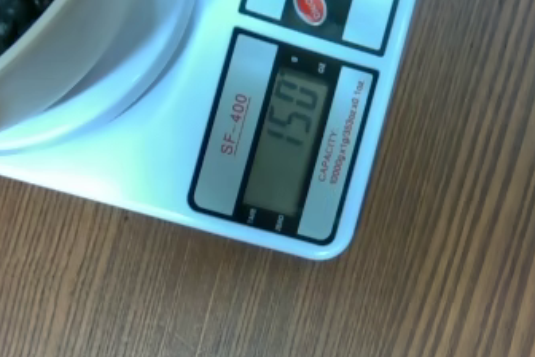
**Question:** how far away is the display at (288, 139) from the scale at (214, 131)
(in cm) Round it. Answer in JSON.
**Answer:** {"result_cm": 3}

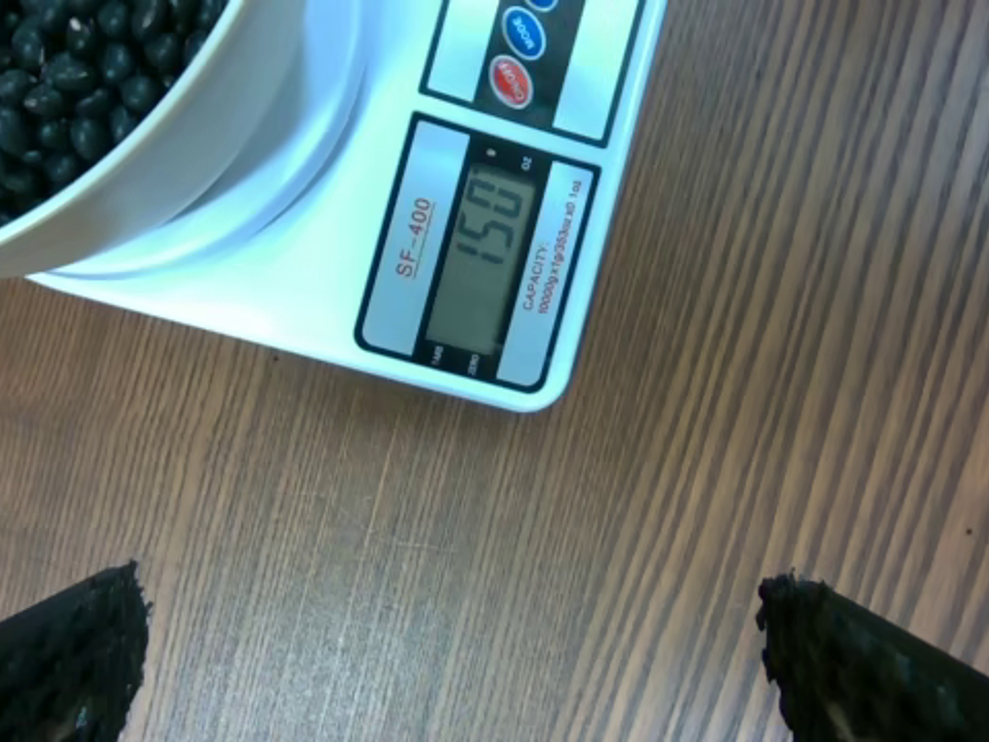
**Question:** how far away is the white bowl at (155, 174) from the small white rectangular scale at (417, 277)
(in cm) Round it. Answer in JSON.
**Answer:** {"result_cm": 8}

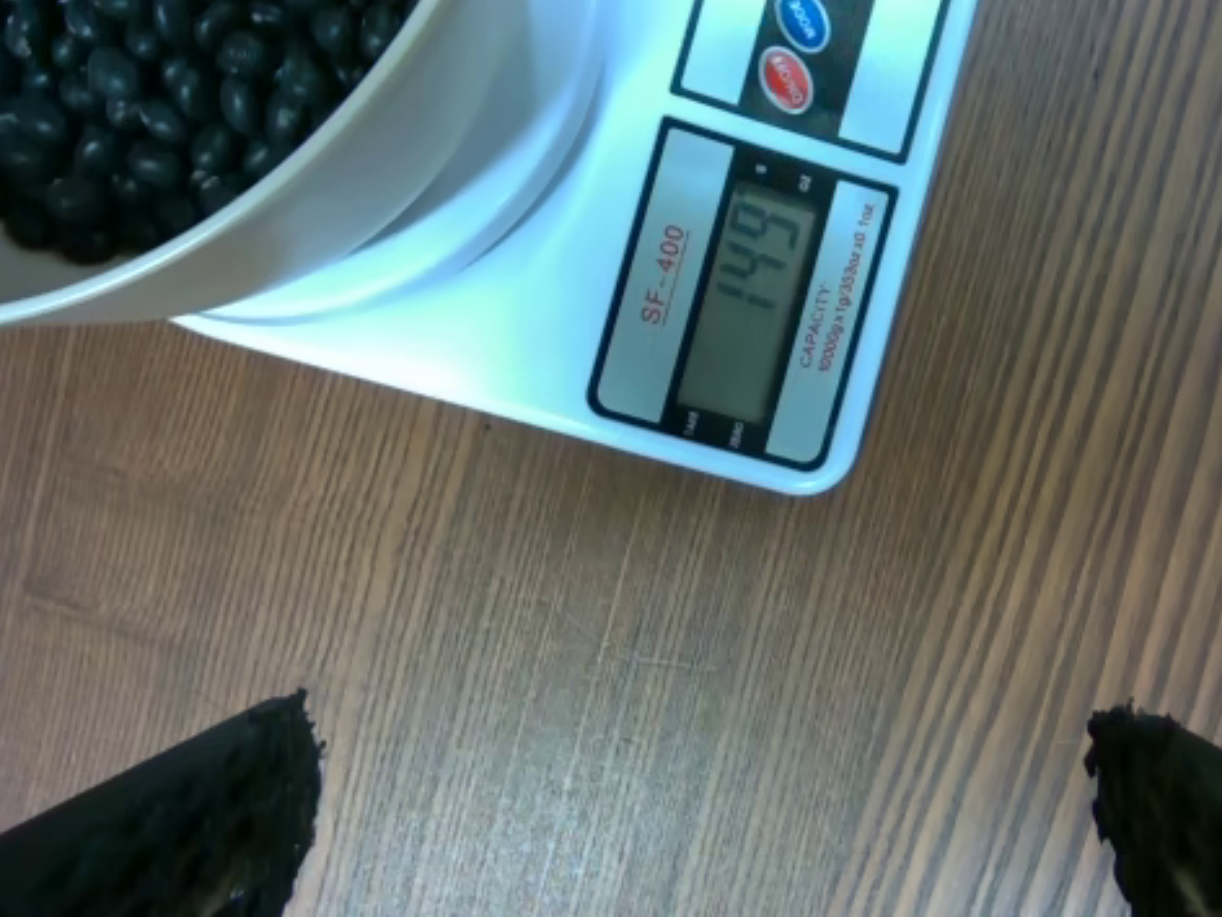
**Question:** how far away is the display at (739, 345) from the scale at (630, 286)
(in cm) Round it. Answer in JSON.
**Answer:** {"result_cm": 3}

